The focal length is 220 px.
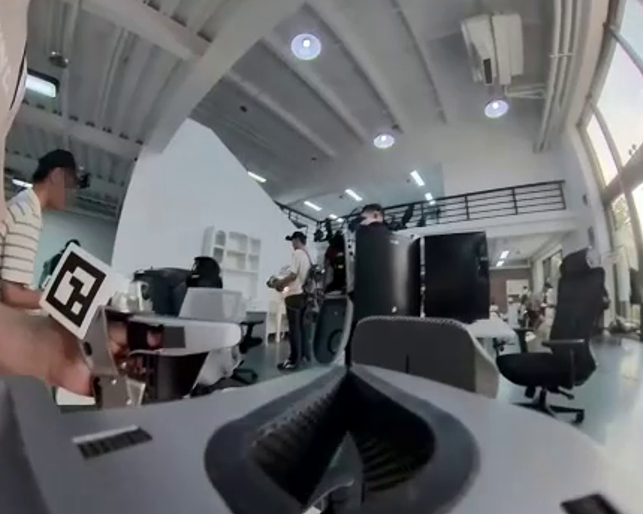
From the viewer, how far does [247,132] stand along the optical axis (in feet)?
16.606

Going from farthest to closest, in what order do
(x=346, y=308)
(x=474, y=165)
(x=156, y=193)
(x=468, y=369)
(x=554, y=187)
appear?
1. (x=474, y=165)
2. (x=554, y=187)
3. (x=156, y=193)
4. (x=346, y=308)
5. (x=468, y=369)

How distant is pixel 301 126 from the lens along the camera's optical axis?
15.693 ft

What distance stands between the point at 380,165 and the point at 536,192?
3.536 metres

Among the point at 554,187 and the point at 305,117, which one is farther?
the point at 305,117

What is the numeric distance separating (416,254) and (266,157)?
5.879m

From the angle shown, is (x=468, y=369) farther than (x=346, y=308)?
No

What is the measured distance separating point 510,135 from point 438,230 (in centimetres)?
253.8

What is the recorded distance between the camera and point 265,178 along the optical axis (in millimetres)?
6792

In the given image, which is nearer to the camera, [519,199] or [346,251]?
[346,251]

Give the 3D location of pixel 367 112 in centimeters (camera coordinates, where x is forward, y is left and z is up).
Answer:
(434.0, -91.7, 312.9)

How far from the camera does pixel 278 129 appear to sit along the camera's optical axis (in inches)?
194.43

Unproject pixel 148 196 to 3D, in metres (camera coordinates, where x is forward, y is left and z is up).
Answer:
(2.058, 1.800, 0.625)

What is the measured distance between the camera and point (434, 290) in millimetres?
979

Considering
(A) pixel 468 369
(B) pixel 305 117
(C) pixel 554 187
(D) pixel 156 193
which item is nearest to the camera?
(A) pixel 468 369

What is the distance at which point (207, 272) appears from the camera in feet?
5.026

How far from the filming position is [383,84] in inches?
141.07

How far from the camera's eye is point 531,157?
3.025m

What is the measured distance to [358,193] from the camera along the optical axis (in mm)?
6032

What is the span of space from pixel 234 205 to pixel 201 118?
3236 mm

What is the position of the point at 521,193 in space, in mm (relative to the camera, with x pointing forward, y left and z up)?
(3148, -3627, 1213)

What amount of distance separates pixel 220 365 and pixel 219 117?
5.483m

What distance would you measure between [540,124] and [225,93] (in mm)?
6375
